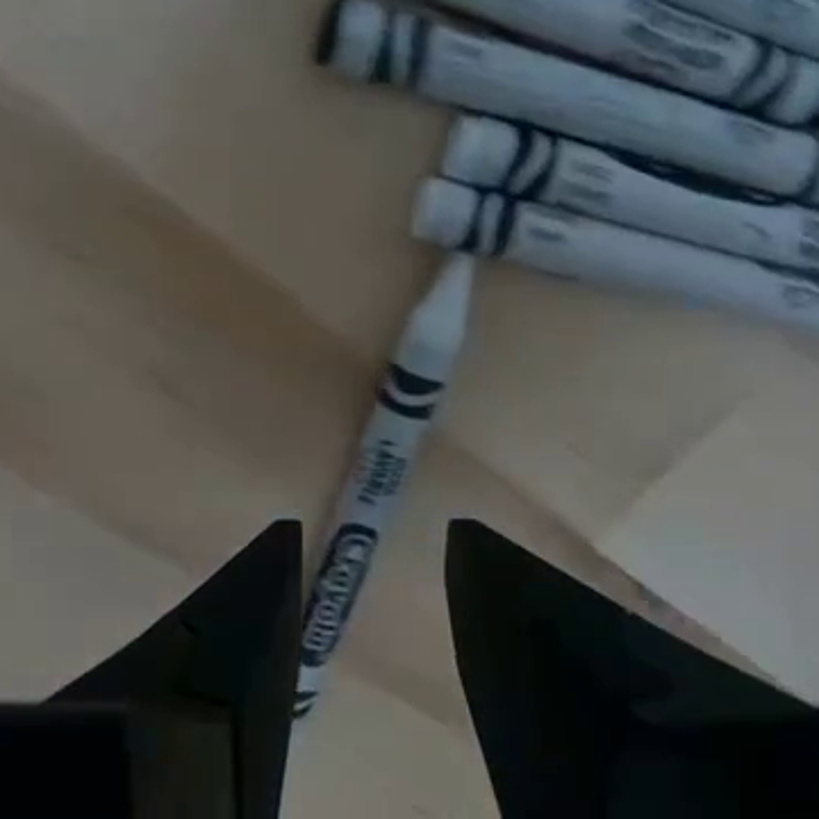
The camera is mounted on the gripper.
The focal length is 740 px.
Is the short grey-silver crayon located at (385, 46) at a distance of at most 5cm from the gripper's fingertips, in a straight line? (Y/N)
N.

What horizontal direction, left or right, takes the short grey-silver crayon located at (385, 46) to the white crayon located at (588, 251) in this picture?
Right.

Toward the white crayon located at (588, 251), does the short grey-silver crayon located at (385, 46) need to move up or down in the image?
Down.

